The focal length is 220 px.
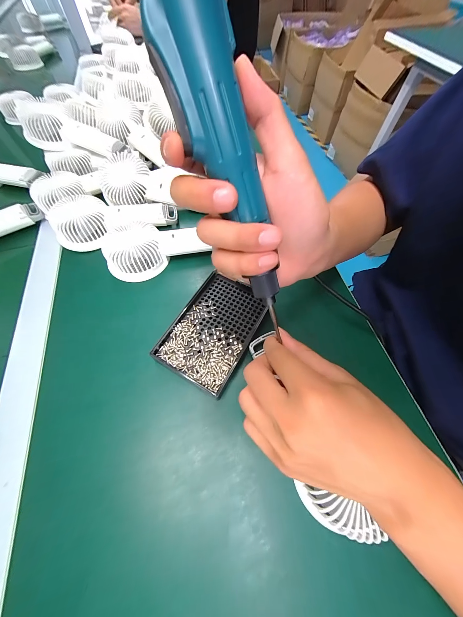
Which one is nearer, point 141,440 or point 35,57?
point 141,440

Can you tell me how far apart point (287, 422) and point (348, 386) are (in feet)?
0.157

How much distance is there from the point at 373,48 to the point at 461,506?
83.30 inches

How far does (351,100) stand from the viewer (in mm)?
1366

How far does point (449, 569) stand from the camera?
123mm

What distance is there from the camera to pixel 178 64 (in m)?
0.109

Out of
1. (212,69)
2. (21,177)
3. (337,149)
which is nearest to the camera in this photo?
(212,69)

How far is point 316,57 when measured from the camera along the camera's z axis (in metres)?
1.670

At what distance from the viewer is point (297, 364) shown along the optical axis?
0.506ft

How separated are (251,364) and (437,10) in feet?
7.723

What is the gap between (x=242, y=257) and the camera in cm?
14.1

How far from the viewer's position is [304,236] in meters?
0.151

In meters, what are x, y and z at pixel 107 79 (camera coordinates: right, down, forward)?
(-0.305, -0.562, 0.533)

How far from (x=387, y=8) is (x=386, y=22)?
5.7 centimetres

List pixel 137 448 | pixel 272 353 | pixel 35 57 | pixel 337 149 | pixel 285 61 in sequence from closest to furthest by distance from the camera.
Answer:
pixel 272 353
pixel 137 448
pixel 35 57
pixel 337 149
pixel 285 61

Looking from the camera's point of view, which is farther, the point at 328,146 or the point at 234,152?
the point at 328,146

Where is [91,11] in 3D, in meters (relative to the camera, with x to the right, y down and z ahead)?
(-0.544, -1.155, 0.844)

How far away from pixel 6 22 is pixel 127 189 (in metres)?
1.577

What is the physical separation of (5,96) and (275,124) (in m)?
0.742

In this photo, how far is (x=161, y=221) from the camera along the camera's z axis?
1.122 ft

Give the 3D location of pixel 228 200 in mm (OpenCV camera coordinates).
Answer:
(-2, -65, 130)

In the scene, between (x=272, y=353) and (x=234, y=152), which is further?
(x=272, y=353)

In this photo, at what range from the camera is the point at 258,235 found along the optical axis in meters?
0.133
